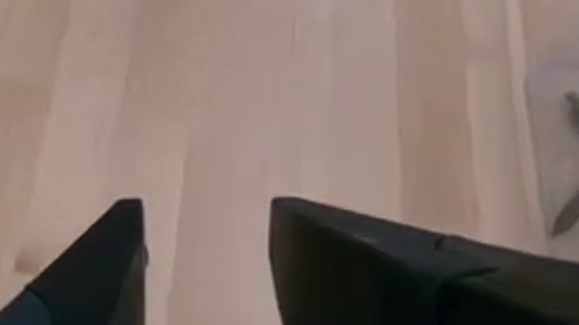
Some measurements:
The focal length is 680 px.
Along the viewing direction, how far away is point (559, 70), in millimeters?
532
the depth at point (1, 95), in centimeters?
43.5
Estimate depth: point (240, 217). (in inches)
17.2
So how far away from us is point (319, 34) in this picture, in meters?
0.505
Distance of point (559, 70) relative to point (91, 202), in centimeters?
34.6
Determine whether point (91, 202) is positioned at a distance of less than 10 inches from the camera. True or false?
False
